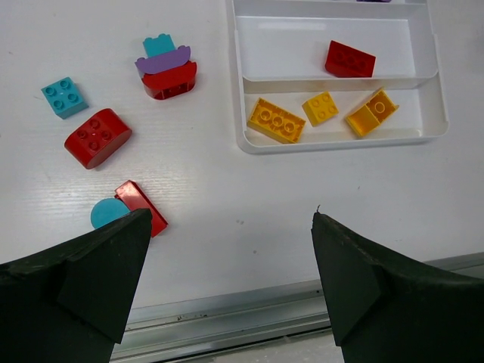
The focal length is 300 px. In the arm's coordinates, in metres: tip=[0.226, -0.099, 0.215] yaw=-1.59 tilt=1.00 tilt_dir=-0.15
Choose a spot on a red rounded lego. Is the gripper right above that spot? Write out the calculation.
Red rounded lego: at (97, 137)
Where the gripper would land: (202, 216)
Error right in the image ≈ -0.110 m
Error up in the image ≈ 0.079 m
Image right, in the arm's axes = (cos(yaw), sin(yaw)) = (cos(-1.59), sin(-1.59)) = (-0.019, -1.000)
Image up, in the arm's axes = (-sin(yaw), cos(yaw)) = (1.000, -0.019)
Move = error right * image right + error up * image up = -0.110 * (-0.019, -1.000) + 0.079 * (1.000, -0.019) = (0.081, 0.108) m
Goal = tip + move = (0.226, -0.099) + (0.081, 0.108) = (0.307, 0.009) m
Length of the move = sqrt(0.081^2 + 0.108^2) = 0.135 m
Lined up (within 0.02 m)? 0.135 >= 0.02, so no
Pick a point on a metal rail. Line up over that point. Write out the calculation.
Metal rail: at (249, 318)
Where the gripper would land: (202, 216)
Error right in the image ≈ 0.061 m
Error up in the image ≈ -0.123 m
Image right, in the arm's axes = (cos(yaw), sin(yaw)) = (cos(-1.59), sin(-1.59)) = (-0.019, -1.000)
Image up, in the arm's axes = (-sin(yaw), cos(yaw)) = (1.000, -0.019)
Move = error right * image right + error up * image up = 0.061 * (-0.019, -1.000) + (-0.123) * (1.000, -0.019) = (-0.124, -0.059) m
Goal = tip + move = (0.226, -0.099) + (-0.124, -0.059) = (0.102, -0.158) m
Length of the move = sqrt((-0.124)^2 + (-0.059)^2) = 0.137 m
Lined up before the move (within 0.02 m)? 0.137 >= 0.02, so no
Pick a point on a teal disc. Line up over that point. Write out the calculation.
Teal disc: at (109, 213)
Where the gripper would land: (202, 216)
Error right in the image ≈ -0.096 m
Error up in the image ≈ 0.002 m
Image right, in the arm's axes = (cos(yaw), sin(yaw)) = (cos(-1.59), sin(-1.59)) = (-0.019, -1.000)
Image up, in the arm's axes = (-sin(yaw), cos(yaw)) = (1.000, -0.019)
Move = error right * image right + error up * image up = -0.096 * (-0.019, -1.000) + 0.002 * (1.000, -0.019) = (0.004, 0.096) m
Goal = tip + move = (0.226, -0.099) + (0.004, 0.096) = (0.230, -0.003) m
Length of the move = sqrt(0.004^2 + 0.096^2) = 0.096 m
Lined up before the move (within 0.02 m)? 0.096 >= 0.02, so no
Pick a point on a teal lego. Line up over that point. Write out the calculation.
Teal lego: at (63, 97)
Where the gripper would land: (202, 216)
Error right in the image ≈ -0.150 m
Error up in the image ≈ 0.125 m
Image right, in the arm's axes = (cos(yaw), sin(yaw)) = (cos(-1.59), sin(-1.59)) = (-0.019, -1.000)
Image up, in the arm's axes = (-sin(yaw), cos(yaw)) = (1.000, -0.019)
Move = error right * image right + error up * image up = -0.150 * (-0.019, -1.000) + 0.125 * (1.000, -0.019) = (0.128, 0.148) m
Goal = tip + move = (0.226, -0.099) + (0.128, 0.148) = (0.354, 0.049) m
Length of the move = sqrt(0.128^2 + 0.148^2) = 0.196 m
Lined up before the move (within 0.02 m)? 0.196 >= 0.02, so no
